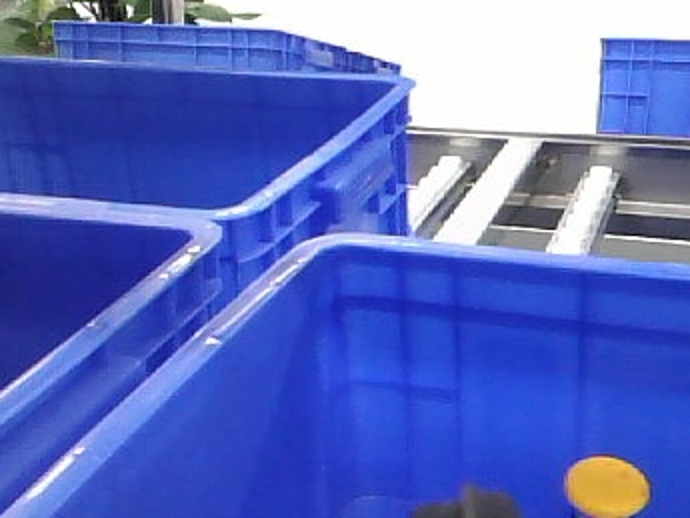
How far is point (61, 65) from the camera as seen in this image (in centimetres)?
90.6

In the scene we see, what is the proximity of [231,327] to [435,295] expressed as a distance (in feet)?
0.36

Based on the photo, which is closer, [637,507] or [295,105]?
[637,507]

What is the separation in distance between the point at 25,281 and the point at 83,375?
18.5 cm

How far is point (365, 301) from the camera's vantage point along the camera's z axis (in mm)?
491

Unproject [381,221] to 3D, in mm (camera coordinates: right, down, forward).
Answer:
(27, -29, 749)

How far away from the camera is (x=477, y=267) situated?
1.507 ft

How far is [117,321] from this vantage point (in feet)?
1.38

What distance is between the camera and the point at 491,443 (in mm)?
497

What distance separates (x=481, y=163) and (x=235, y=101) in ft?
1.48

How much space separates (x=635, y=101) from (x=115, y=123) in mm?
630

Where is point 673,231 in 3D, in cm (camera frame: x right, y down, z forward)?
(39.8, -3.5, 116.0)

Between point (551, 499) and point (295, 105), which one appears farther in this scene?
point (295, 105)

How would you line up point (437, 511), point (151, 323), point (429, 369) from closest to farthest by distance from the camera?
1. point (437, 511)
2. point (151, 323)
3. point (429, 369)

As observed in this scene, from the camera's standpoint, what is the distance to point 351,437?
0.52 metres

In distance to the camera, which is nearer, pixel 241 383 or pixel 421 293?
pixel 241 383

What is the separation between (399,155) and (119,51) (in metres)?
0.84

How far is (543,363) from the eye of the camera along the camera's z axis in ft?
1.53

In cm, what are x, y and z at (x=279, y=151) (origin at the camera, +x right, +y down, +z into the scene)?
(-5.5, -9.2, 85.5)

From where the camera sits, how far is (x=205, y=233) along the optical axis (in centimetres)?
50.4

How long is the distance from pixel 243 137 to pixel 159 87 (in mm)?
84

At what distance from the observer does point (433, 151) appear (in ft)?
4.11

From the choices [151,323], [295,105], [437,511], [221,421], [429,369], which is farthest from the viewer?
[295,105]
